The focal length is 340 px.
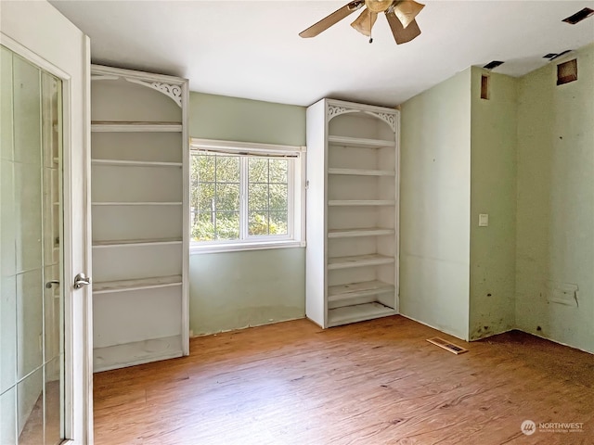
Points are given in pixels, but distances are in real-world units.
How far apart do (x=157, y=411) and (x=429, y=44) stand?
3.29 meters

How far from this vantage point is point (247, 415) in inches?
80.5

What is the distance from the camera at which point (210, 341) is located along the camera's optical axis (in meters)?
3.15

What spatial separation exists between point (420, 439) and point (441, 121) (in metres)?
2.79

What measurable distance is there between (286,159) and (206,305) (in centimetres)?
173

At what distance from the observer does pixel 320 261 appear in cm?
352

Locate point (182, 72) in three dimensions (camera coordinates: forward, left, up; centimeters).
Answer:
(281, 96, 125)

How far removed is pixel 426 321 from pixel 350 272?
96 cm

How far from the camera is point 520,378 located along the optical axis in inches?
97.0

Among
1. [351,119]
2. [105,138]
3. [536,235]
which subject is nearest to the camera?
[105,138]

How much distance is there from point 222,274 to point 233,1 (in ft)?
7.58

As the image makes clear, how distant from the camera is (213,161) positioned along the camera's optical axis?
11.1ft

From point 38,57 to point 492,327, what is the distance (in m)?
3.92

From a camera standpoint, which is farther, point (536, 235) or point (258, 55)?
point (536, 235)

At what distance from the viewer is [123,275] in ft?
9.37

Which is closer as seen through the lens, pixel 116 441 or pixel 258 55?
pixel 116 441

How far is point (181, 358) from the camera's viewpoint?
281cm

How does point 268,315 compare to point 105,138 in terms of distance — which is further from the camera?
point 268,315

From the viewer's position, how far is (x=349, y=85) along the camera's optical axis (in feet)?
10.8

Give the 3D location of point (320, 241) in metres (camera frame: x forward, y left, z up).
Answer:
(3.50, -0.25, -0.20)

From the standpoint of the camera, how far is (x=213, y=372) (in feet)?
8.46

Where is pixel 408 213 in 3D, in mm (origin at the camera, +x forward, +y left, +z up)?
(3799, -1260, 99)

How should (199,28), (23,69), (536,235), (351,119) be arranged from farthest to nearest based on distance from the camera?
(351,119) → (536,235) → (199,28) → (23,69)
